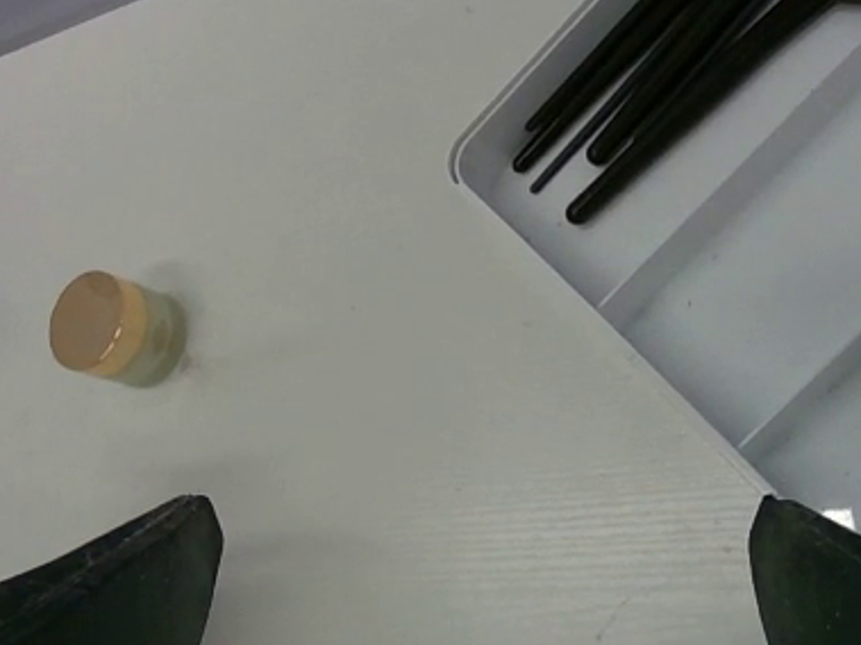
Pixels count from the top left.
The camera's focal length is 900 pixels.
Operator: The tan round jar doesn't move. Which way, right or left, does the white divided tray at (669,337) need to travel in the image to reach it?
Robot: left
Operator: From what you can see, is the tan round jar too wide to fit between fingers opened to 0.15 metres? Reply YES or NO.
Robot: NO
